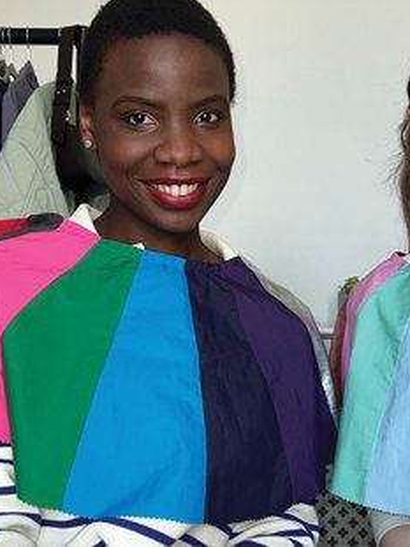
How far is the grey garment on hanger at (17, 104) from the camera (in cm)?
211.1
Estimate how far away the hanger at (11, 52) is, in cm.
226.0
